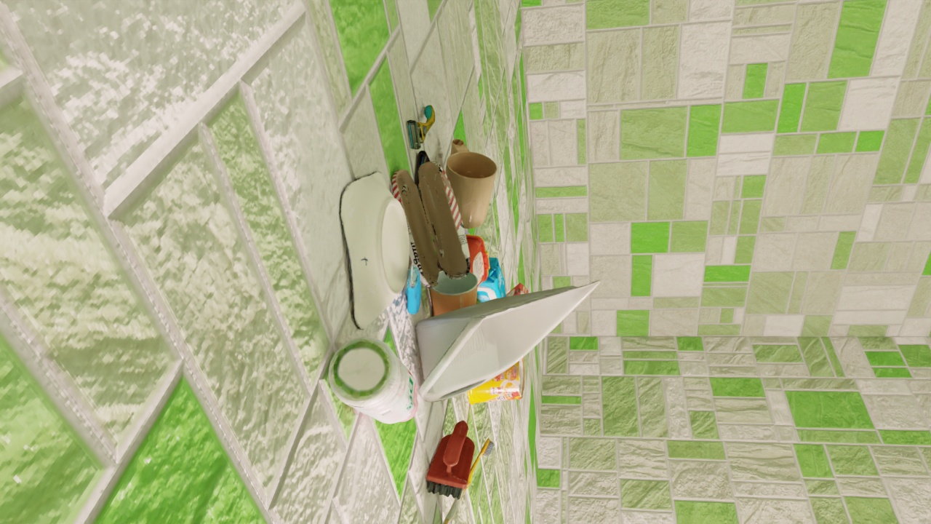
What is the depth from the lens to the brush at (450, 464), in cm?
107.1
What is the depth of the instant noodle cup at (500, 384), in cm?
140.8
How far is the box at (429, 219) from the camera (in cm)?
88.4
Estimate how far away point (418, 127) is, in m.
0.986
